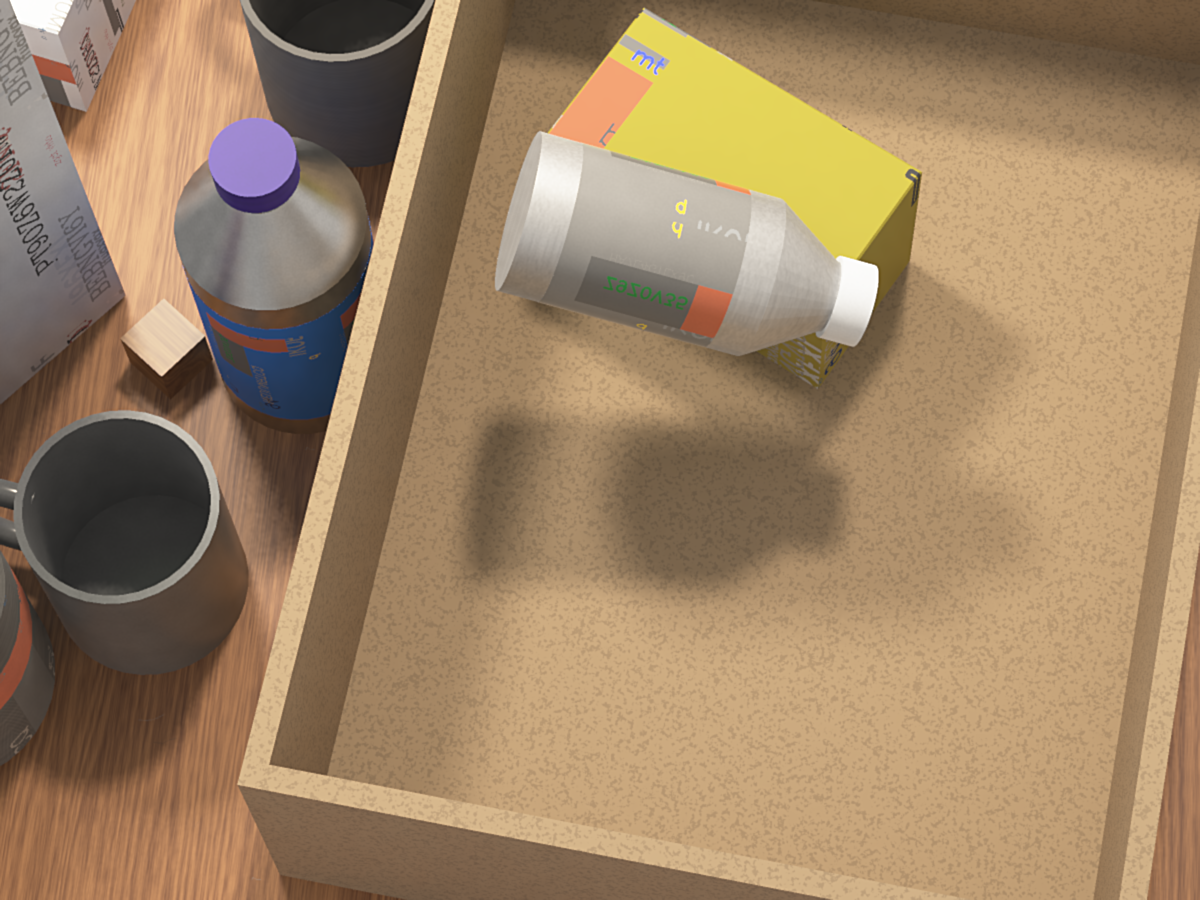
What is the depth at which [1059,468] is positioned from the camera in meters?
1.258

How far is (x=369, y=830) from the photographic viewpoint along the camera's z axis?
1.122 metres

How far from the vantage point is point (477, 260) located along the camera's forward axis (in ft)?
4.256

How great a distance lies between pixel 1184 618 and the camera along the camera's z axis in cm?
111.2

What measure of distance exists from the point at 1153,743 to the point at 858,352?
0.791 feet

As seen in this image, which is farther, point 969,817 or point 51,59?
point 51,59

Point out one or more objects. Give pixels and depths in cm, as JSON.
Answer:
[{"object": "bottle", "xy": [275, 269], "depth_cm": 115.7}]

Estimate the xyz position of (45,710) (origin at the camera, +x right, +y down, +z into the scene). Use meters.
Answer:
(-0.205, 0.096, 1.229)

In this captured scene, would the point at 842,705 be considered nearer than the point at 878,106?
Yes

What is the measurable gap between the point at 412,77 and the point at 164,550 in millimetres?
203

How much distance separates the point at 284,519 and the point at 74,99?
0.648ft

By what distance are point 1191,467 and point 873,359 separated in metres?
0.179

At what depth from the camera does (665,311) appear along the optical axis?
3.794ft

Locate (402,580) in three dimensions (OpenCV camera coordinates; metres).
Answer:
(-0.074, 0.049, 1.249)

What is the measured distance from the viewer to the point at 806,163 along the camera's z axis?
122.1cm

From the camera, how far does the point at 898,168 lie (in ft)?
4.000

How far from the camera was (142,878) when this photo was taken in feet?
3.979
